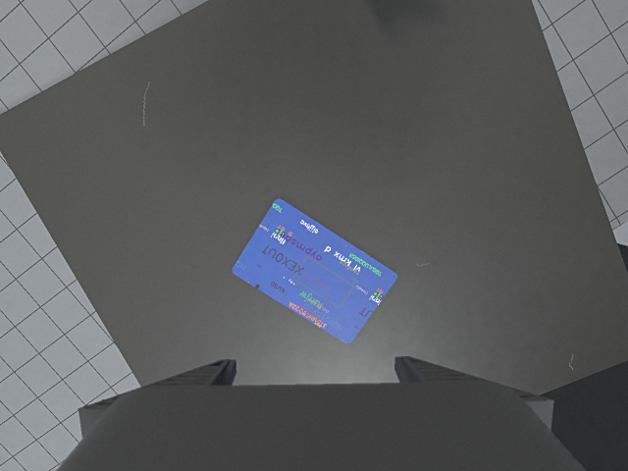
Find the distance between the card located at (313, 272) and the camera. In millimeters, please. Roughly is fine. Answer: 233mm
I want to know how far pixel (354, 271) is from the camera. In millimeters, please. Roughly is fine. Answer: 233mm
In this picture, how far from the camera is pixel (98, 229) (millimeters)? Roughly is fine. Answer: 233mm
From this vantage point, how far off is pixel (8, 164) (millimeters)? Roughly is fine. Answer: 227mm
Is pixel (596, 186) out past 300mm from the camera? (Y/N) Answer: N
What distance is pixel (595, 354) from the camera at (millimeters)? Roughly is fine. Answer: 239mm
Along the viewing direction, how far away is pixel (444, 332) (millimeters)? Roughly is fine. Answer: 239mm
